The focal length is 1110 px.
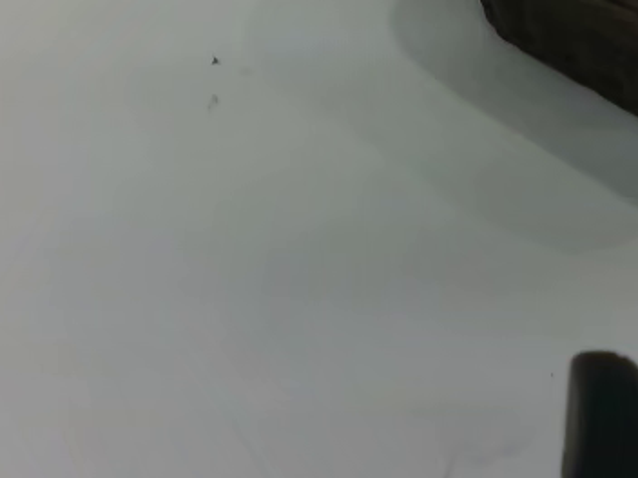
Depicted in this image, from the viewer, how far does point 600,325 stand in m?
0.440

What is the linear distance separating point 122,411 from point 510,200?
0.586 feet

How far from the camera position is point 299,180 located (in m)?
0.479

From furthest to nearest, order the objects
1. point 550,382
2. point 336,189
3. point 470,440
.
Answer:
point 336,189 > point 470,440 > point 550,382

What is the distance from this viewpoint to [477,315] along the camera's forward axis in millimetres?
447

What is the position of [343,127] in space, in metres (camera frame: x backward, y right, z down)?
(-0.487, 0.011, -0.049)

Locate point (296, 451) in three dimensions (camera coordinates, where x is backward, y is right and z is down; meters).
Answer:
(-0.433, -0.008, 0.081)

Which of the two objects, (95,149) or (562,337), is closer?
(562,337)

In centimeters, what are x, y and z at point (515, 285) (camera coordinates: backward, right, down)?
(-45.0, 8.0, 1.9)

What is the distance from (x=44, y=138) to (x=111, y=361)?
0.358 ft

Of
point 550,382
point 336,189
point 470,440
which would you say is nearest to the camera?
point 550,382

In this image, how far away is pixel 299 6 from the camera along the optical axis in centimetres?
51.5

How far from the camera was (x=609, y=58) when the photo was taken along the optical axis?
0.430 metres

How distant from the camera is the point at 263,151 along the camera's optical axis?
0.486 metres

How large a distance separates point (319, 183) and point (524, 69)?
0.107 meters

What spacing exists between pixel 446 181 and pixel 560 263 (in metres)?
0.060

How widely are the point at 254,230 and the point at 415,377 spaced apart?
93 millimetres

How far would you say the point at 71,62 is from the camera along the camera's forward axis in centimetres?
51.3

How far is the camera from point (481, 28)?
50.1cm

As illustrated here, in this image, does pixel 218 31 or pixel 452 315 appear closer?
pixel 452 315

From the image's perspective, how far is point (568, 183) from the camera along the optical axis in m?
0.466

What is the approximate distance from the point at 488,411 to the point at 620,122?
143 mm

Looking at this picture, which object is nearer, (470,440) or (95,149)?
(470,440)
